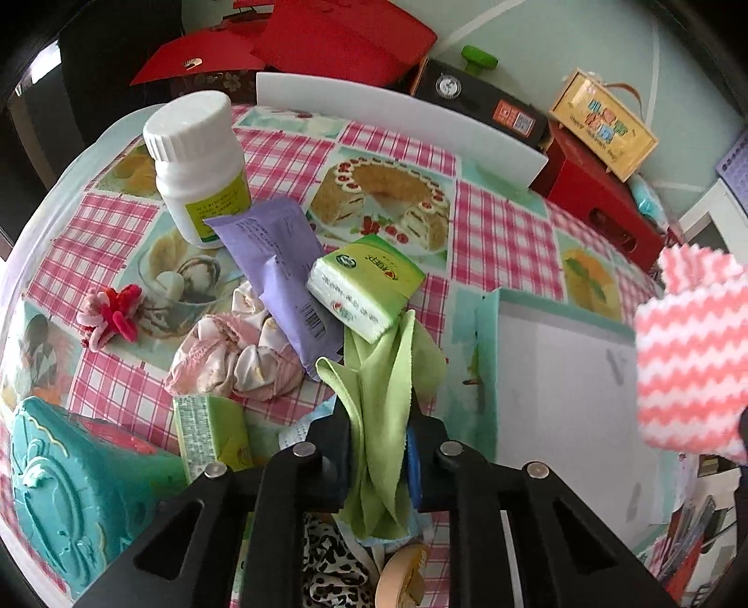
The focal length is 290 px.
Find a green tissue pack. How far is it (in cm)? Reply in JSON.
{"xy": [365, 285], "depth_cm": 13.6}
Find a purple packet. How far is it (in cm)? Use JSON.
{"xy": [281, 271], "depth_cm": 13.1}
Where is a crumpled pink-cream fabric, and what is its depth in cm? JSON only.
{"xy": [225, 356], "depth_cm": 12.9}
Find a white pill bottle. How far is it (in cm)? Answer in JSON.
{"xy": [197, 159], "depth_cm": 10.8}
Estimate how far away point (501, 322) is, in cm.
19.4
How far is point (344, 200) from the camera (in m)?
0.215
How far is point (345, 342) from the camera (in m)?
0.141
